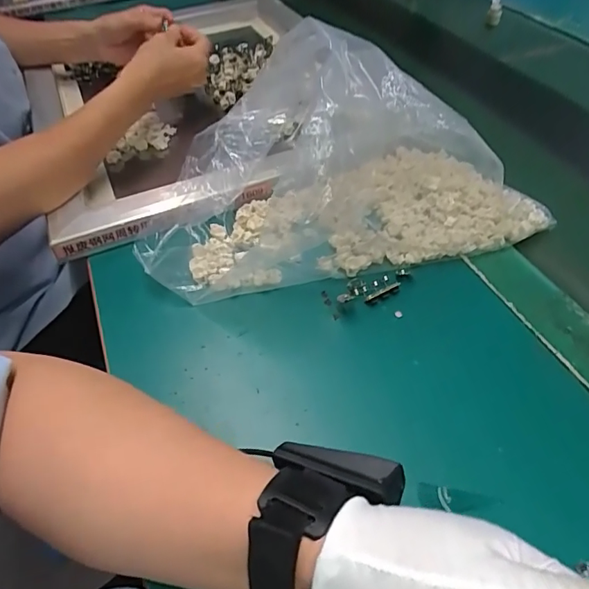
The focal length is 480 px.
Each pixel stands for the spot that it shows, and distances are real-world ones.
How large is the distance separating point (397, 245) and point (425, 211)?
56 mm

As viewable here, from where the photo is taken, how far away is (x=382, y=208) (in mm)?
462

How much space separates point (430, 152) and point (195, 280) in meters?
0.282

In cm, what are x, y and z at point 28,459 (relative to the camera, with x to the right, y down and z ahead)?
(-13.9, 8.6, 25.1)

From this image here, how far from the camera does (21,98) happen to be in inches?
21.90

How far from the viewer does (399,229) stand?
0.443 m

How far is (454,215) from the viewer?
443 mm

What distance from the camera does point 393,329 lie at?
0.398 m

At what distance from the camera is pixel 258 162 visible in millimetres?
450

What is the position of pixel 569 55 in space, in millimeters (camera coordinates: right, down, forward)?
(454, -395, 794)

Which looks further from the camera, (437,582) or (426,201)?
(426,201)

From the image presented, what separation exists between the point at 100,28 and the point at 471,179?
526 millimetres

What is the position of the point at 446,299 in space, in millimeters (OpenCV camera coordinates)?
(126, 4, 397)

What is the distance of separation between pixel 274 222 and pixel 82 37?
0.420 m

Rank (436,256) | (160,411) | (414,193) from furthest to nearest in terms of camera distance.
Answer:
1. (414,193)
2. (436,256)
3. (160,411)

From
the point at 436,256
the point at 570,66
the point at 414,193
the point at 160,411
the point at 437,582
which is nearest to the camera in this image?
the point at 437,582

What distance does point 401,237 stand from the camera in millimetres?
434

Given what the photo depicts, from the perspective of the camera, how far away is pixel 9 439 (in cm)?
25.7

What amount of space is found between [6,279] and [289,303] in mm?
357

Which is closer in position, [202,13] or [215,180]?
[215,180]

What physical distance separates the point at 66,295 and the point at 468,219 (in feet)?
1.592

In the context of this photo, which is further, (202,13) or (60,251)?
(202,13)

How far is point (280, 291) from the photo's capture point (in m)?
0.400
